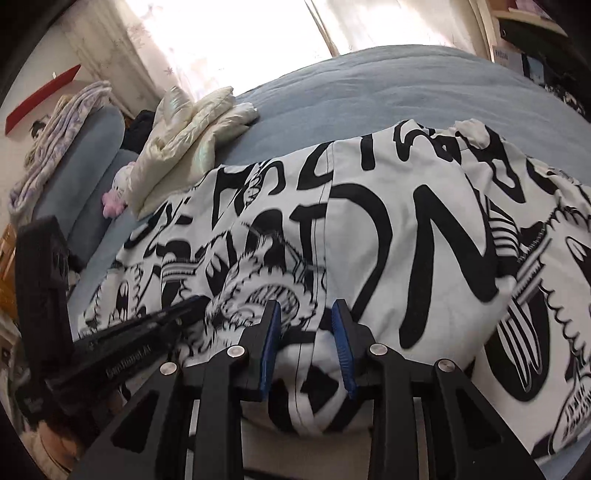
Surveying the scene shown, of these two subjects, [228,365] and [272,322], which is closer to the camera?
[228,365]

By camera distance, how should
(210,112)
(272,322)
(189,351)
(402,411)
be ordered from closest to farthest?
(402,411) < (272,322) < (189,351) < (210,112)

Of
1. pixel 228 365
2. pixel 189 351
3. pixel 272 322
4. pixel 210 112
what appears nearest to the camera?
pixel 228 365

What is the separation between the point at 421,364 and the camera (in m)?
0.071

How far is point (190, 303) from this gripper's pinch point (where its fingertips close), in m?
0.104

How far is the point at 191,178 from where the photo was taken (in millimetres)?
458

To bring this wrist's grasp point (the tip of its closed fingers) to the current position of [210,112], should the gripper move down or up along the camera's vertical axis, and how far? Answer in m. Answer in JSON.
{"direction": "up", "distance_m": 0.403}

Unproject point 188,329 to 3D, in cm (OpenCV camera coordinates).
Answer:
(-9.3, 6.4, 16.5)

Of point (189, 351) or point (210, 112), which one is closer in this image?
point (189, 351)

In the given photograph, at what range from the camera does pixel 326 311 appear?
12.0 cm

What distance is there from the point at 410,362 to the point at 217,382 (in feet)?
0.232

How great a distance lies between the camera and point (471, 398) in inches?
1.81

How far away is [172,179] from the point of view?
44.8cm

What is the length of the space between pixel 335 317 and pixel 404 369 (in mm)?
47

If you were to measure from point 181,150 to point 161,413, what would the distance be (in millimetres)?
529

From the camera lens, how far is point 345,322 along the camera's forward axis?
0.099 m

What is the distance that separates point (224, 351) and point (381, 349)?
0.197 feet

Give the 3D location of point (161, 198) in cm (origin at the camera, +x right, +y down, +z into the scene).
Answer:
(-31.5, -12.2, 43.9)

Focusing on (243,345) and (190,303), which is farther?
(190,303)

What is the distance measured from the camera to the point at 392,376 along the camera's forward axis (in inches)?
2.51

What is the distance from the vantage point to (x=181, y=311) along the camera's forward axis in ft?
0.530

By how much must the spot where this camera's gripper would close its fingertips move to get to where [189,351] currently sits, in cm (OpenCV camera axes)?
(-9.1, 4.3, 2.6)

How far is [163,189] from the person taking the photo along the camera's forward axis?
1.457 ft

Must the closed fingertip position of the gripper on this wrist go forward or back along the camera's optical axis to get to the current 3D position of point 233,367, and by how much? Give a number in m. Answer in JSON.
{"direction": "back", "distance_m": 0.057}

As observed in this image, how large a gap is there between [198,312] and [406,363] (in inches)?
6.37

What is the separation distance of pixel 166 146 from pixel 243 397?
0.562 m

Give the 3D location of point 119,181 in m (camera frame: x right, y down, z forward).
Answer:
(-0.749, -0.296, 0.690)
